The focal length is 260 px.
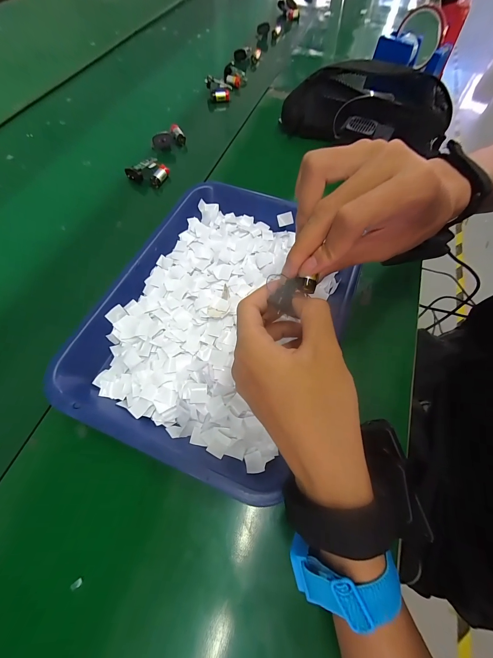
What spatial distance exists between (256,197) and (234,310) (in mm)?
175

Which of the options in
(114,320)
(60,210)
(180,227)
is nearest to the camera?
(114,320)

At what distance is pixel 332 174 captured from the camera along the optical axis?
0.546ft

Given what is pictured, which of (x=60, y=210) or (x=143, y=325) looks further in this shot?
(x=60, y=210)

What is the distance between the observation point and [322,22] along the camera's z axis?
781 mm

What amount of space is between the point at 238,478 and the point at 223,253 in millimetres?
249

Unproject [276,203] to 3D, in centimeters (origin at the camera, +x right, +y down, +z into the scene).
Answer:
(4.1, -17.0, 35.8)

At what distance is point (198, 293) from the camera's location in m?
0.310

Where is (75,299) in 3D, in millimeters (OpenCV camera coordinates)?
(-272, -47, 420)

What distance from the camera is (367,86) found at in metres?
0.456

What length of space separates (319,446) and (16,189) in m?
0.555

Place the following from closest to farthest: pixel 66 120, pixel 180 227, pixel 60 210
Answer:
pixel 180 227
pixel 60 210
pixel 66 120

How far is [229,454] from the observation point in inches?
9.13

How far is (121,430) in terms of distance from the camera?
22.7 cm

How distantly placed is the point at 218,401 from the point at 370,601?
16.0cm

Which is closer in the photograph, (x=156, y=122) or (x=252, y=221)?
(x=252, y=221)

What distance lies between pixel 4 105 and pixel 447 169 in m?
0.959

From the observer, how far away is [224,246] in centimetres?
34.0

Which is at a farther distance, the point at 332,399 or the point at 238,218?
the point at 238,218

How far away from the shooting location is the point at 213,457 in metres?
0.224

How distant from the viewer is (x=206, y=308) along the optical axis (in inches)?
11.73

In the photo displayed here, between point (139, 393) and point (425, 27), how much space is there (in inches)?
38.67

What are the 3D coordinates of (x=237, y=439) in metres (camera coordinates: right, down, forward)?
(-0.008, 0.100, 0.238)
